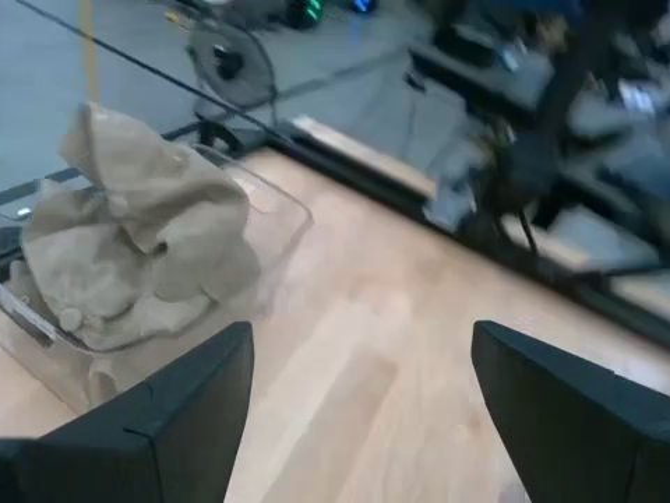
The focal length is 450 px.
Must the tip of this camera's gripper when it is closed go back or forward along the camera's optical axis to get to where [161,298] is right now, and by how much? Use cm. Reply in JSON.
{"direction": "forward", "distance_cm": 19.5}

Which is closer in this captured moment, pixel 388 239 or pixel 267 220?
pixel 267 220

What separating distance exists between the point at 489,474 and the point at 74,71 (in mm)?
3112

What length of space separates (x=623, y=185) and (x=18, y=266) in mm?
1014

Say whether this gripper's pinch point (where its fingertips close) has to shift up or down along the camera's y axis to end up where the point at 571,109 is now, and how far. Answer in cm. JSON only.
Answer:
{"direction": "up", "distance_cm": 19.5}

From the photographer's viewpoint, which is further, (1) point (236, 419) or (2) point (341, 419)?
(2) point (341, 419)

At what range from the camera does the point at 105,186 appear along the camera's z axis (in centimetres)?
34.1

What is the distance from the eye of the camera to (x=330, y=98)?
3.525 metres

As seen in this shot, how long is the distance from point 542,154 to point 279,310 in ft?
1.295

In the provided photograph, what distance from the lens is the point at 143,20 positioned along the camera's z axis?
143.69 inches

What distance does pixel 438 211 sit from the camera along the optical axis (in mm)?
722

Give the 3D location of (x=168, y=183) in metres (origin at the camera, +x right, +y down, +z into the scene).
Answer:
(-0.132, -0.053, 0.351)

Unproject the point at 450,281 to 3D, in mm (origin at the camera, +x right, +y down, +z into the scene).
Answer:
(156, 41, 623)

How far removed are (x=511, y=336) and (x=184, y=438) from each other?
0.067 metres

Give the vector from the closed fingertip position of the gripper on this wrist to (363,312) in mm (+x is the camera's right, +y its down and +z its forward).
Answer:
(27, 50, 415)

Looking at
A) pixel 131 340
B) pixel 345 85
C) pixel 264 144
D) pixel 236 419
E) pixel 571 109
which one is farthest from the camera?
pixel 345 85

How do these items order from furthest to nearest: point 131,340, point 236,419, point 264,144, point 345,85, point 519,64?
1. point 345,85
2. point 519,64
3. point 264,144
4. point 131,340
5. point 236,419

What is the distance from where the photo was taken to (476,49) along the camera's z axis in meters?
1.060

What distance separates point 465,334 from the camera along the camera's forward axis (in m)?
0.548

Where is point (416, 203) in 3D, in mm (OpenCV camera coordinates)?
(131, -78, 740)

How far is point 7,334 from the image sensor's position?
0.337 meters

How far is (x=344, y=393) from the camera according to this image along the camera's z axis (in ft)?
1.412

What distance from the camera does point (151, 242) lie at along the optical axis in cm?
34.9

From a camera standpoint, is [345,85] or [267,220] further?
[345,85]

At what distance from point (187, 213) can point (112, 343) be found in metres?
0.107

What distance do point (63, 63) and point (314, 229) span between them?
287.6cm

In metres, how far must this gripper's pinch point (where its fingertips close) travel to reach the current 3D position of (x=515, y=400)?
0.037
